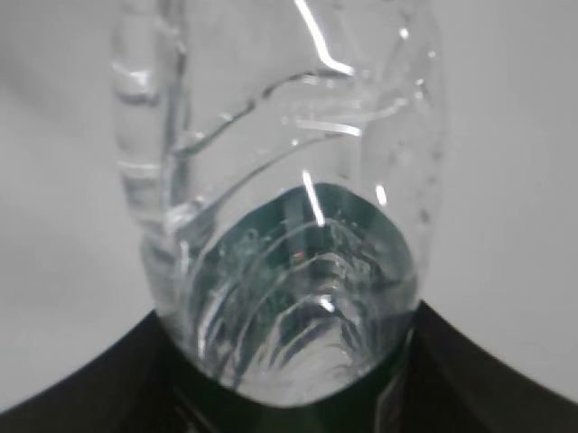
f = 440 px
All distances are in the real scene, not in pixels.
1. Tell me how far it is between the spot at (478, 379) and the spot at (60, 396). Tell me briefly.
They're about 6.6cm apart.
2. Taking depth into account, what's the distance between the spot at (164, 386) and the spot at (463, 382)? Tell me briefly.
That's roughly 5.3cm.
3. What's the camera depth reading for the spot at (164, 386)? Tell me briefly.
Maybe 8.3cm.
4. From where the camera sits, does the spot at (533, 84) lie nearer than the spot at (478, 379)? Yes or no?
No.
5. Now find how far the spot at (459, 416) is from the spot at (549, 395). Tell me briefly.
Close to 1.5cm.
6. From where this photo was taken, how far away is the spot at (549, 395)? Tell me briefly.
Depth: 6.8cm.
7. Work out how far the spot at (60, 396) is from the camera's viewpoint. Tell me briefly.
6.8cm from the camera.
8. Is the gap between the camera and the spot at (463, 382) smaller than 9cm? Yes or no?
Yes.
